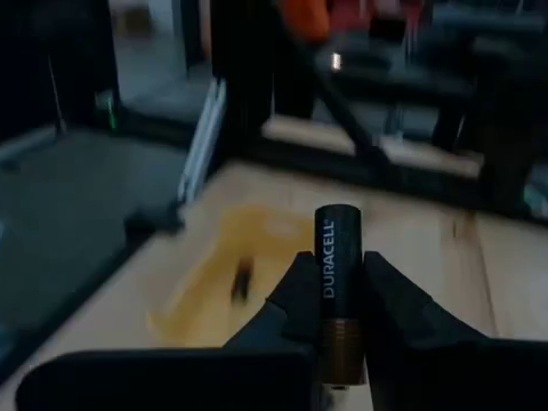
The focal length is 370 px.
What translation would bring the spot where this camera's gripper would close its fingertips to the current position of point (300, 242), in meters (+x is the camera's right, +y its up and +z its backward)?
(0.007, -0.014, -0.224)

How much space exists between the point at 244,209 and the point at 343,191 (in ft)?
0.63

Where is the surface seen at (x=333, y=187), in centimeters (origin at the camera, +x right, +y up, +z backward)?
(8.0, 2.3, -48.6)

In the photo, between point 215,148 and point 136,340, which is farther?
point 215,148

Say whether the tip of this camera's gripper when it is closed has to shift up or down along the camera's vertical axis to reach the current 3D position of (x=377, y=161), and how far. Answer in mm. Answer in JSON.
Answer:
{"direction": "up", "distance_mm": 75}

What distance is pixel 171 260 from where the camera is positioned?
361 mm

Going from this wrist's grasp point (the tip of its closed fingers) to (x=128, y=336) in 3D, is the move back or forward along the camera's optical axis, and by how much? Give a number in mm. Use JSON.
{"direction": "forward", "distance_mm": 182}

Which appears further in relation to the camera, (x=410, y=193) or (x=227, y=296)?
(x=410, y=193)

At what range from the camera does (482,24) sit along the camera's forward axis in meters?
0.70

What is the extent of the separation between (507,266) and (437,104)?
43.5cm

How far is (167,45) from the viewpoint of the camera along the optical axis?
3.52m

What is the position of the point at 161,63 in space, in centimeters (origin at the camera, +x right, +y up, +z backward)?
(-99.7, 127.0, -339.5)

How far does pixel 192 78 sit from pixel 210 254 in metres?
3.20

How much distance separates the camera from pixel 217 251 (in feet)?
1.07

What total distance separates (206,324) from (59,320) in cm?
11.4

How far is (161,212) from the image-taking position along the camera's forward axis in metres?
0.41

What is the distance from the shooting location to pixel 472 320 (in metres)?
0.31

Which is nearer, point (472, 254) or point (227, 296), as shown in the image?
point (227, 296)

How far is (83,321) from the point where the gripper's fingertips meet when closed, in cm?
26.4

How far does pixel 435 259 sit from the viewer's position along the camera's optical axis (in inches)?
14.84

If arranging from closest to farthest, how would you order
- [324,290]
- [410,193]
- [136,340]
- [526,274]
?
[324,290] < [136,340] < [526,274] < [410,193]

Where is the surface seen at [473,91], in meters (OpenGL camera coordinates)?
(0.382, 0.218, -0.688)

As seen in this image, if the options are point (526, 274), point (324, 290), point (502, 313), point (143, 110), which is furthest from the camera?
point (143, 110)

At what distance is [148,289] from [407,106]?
62.1 centimetres

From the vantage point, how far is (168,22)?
11.187ft

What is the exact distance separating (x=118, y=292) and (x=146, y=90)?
278.6 cm

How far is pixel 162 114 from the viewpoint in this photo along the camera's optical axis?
60.5cm
